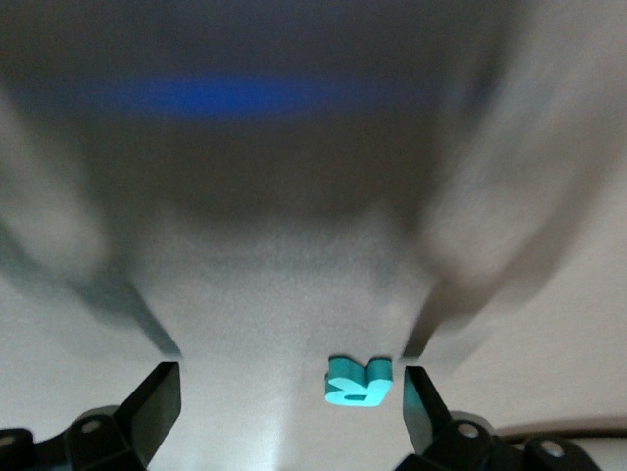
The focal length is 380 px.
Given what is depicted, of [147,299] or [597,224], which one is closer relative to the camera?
[597,224]

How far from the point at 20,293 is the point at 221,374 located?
8.2cm

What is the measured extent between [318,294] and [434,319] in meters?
0.041

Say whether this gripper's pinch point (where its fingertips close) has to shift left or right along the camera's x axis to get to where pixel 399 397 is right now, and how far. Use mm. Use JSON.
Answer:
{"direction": "right", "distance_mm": 51}

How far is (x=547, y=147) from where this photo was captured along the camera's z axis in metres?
0.073

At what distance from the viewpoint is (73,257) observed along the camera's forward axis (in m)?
0.101

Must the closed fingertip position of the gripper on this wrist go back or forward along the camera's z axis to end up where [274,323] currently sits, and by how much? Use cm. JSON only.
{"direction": "back", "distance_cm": 3.5}

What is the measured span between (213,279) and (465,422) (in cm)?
8.3

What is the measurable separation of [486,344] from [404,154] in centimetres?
9.8

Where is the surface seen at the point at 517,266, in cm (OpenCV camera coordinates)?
(5.5, 0.7, 10.3)

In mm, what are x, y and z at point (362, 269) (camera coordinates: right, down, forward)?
(13, 8, 105)

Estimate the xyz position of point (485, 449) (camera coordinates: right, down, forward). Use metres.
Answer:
(0.044, 0.054, 0.097)

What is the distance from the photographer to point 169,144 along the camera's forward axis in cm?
7.4

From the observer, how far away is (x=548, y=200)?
0.084 metres

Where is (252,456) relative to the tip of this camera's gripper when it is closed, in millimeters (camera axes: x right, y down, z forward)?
(-40, 108, 133)

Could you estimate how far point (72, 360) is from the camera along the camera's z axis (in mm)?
156

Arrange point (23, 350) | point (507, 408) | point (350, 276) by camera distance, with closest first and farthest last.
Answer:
1. point (350, 276)
2. point (23, 350)
3. point (507, 408)

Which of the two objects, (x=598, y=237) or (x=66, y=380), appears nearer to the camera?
(x=598, y=237)

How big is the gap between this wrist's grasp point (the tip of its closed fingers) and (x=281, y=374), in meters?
0.006

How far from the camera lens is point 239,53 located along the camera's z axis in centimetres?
6.0

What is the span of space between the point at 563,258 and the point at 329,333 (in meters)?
0.075

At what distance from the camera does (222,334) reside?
13.6 centimetres

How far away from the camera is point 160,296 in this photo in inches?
4.60

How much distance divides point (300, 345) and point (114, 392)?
0.108 metres

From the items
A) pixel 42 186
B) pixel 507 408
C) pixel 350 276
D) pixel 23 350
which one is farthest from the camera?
pixel 507 408

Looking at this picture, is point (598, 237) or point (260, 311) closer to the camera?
point (598, 237)

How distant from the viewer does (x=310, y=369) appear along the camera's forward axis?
16.0cm
